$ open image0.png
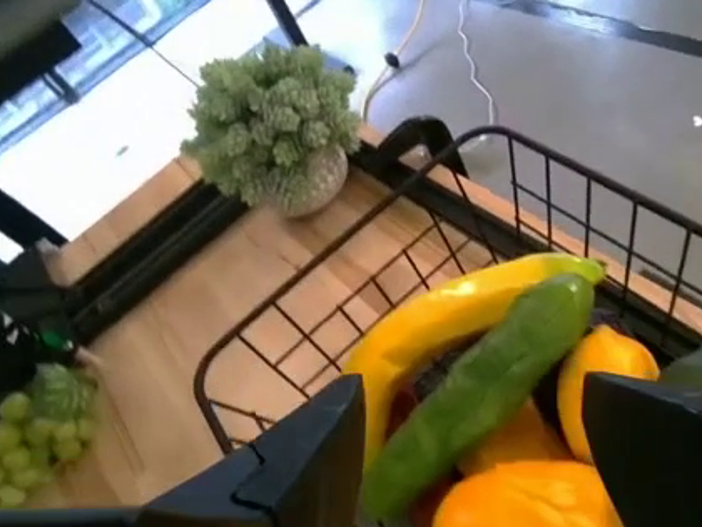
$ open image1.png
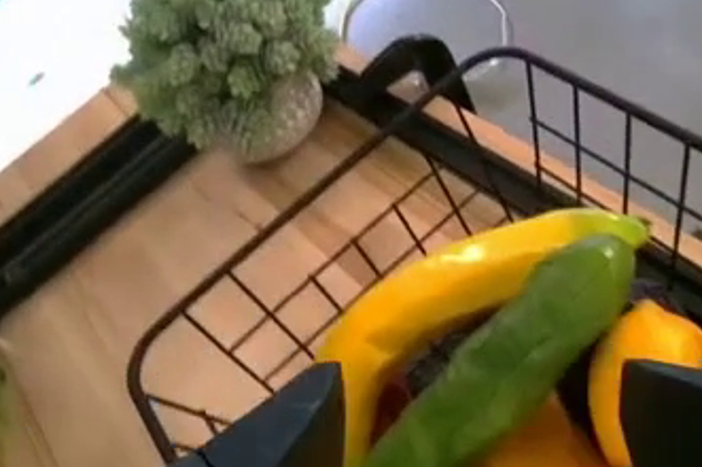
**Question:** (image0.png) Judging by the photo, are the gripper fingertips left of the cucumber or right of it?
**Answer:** left

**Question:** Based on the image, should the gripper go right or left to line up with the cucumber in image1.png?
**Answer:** right

